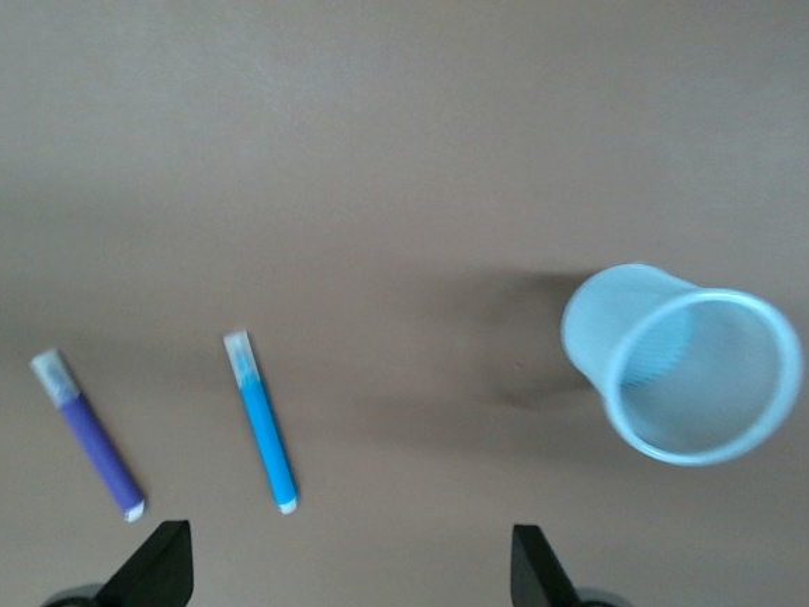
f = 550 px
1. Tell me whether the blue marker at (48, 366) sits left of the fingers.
Yep
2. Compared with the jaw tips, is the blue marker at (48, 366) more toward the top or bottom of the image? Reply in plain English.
The blue marker at (48, 366) is nearer the top of the image than the jaw tips.
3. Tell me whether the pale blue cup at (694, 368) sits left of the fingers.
Nope
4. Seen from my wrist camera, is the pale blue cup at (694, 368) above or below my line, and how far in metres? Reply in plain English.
Just 0.023 m up.
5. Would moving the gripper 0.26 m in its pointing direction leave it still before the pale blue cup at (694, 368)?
Nope
